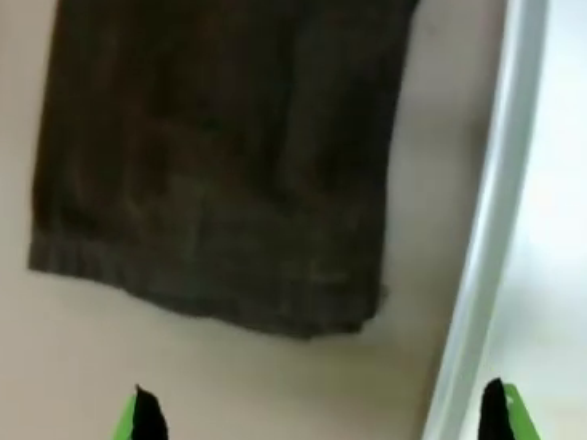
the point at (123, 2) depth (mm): 244
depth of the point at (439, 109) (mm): 223
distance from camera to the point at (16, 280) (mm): 283
